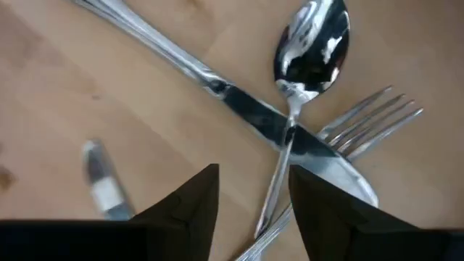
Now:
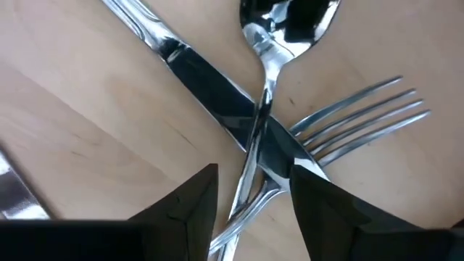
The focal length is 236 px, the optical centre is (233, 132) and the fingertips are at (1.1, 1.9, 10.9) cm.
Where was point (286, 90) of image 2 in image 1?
[309, 113]
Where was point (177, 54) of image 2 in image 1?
[226, 91]
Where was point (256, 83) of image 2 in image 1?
[285, 112]
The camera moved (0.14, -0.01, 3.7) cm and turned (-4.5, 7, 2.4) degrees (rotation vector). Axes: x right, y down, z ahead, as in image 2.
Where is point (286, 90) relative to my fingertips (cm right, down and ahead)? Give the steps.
Same point in image 1: (309, 113)
Lens distortion: too large to triangulate
Depth by eye ≈ 10.3 cm
Right of the camera = (x - centre x) × depth / focal length = (286 - 233) × 10.3 / 236 = 2.3 cm
Down from the camera = (y - centre y) × depth / focal length = (90 - 132) × 10.3 / 236 = -1.8 cm
From the fingertips = (right, down, depth) - fingertips = (2.3, -1.8, 10.3) - (1.1, 1.9, 10.9) = (1.2, -3.7, -0.6) cm
Between the fingers? no
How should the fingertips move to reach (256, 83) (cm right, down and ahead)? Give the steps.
Same point in image 1: (285, 112)
Lens distortion: small
With the camera's turn undone = (285, 112) rotated by (4.5, -7, -2.4) degrees = (255, 92)
Disparity in y = 92 - 83 = 9 px, too small to triangulate
Depth by eye ≈ 10.1 cm
Right of the camera = (x - centre x) × depth / focal length = (256 - 233) × 10.1 / 236 = 1.0 cm
Down from the camera = (y - centre y) × depth / focal length = (83 - 132) × 10.1 / 236 = -2.1 cm
From the fingertips = (right, down, depth) - fingertips = (1.0, -2.1, 10.1) - (1.1, 1.9, 10.9) = (-0.1, -4.0, -0.8) cm
Between the fingers? no
